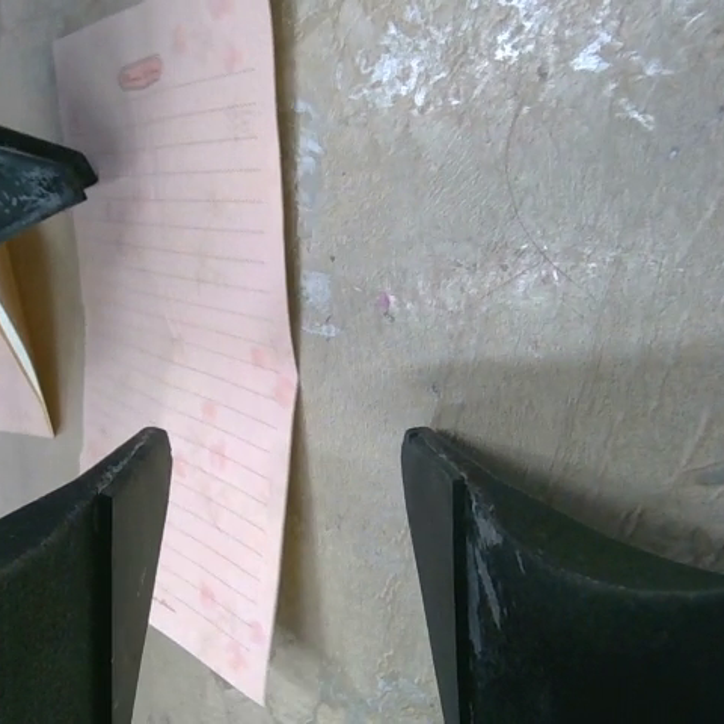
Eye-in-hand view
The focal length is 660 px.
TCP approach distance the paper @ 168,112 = 11.4cm.
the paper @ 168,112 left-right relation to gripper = Left.
